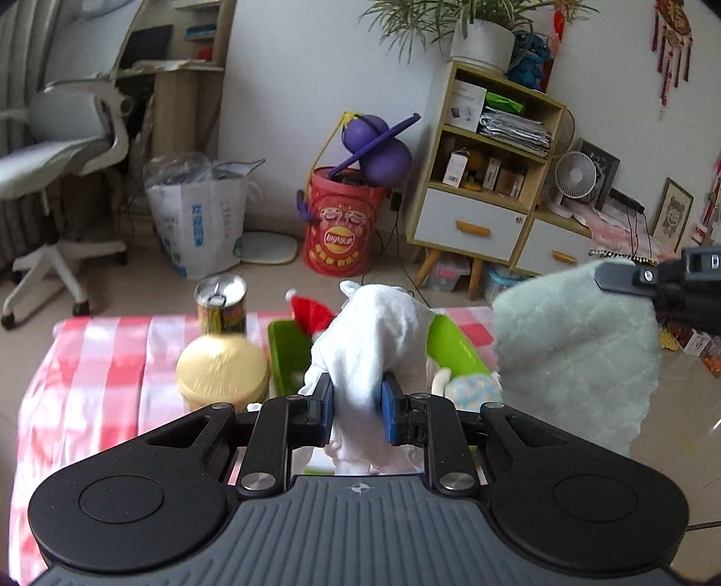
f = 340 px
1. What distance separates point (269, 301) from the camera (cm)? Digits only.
103.4
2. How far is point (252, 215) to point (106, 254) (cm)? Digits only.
62.0
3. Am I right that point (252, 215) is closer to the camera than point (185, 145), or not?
no
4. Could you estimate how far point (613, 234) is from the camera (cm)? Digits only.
103.8
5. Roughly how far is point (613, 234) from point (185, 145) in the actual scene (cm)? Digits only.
173.2
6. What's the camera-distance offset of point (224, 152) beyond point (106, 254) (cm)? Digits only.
22.7
